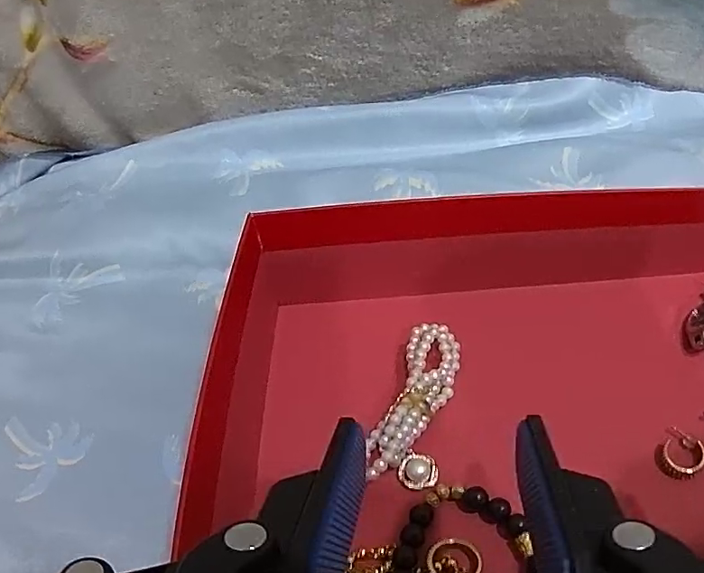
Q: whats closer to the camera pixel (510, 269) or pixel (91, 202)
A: That's pixel (510, 269).
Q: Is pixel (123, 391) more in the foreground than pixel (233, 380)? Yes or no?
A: no
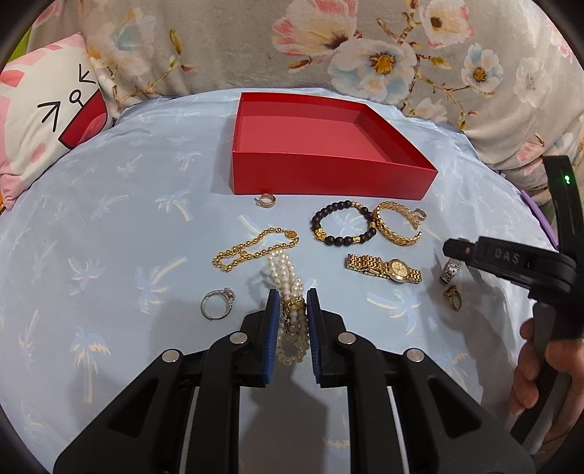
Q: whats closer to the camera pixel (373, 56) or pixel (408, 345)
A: That's pixel (408, 345).
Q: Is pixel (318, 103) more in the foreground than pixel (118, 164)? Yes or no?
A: no
